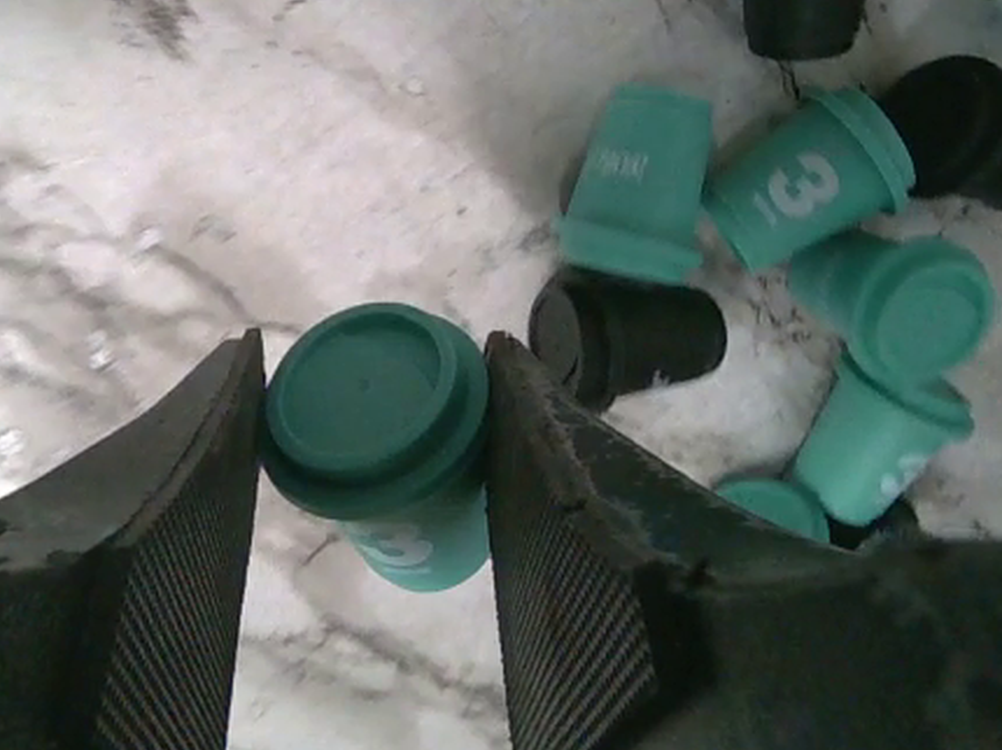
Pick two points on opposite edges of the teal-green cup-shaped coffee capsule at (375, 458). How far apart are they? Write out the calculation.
Actual span ≈ 4.4 cm
Edges: (375, 306), (375, 569)
Apparent span = 569 − 306 = 263 px
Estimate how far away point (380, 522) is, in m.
0.129
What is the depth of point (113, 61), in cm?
21.0
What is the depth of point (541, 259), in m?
0.240
